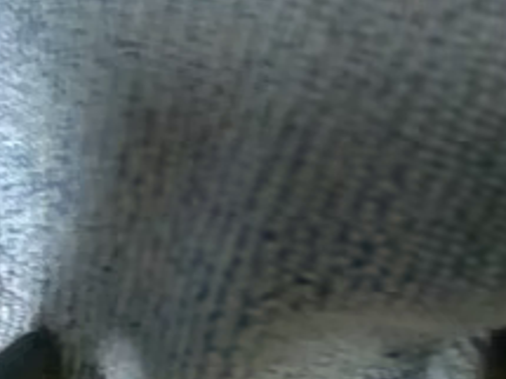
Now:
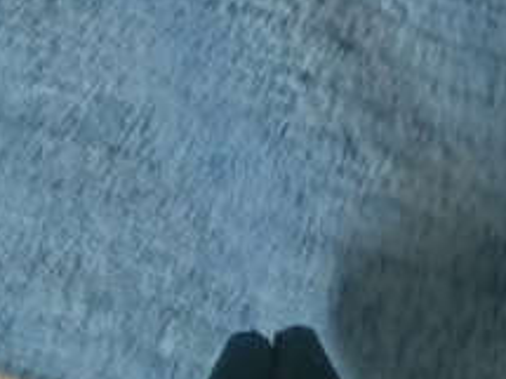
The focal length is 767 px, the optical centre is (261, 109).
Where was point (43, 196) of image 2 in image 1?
out of view
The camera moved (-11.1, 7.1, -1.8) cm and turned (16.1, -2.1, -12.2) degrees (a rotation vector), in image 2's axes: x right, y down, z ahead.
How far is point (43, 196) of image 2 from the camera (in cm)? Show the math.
Same point in image 1: out of view, so can't triangulate
Depth ≈ 13.0 cm
